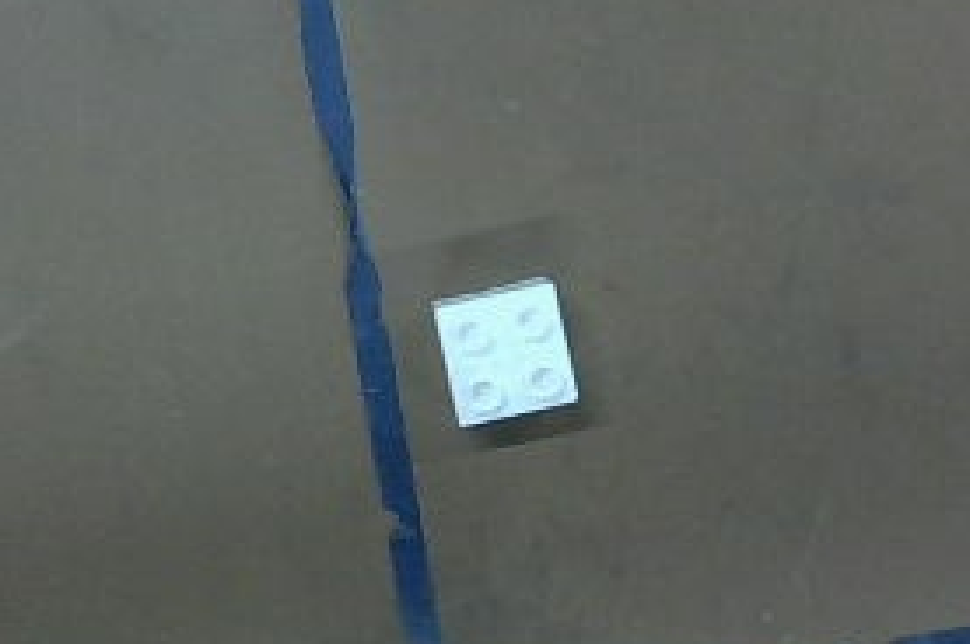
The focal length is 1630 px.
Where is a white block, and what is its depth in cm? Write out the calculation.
Pixel: (506, 351)
Edge pixels: (493, 291), (519, 414)
Span in pixels = √((519 − 493)² + (414 − 291)²) = 126 px
Physical span ≈ 3.2 cm
Depth = focal length × physical span / span in pixels = 1630 × 3.2 / 126 = 41.4 cm
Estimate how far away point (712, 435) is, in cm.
43.9
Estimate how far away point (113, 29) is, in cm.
43.9
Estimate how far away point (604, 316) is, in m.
0.44
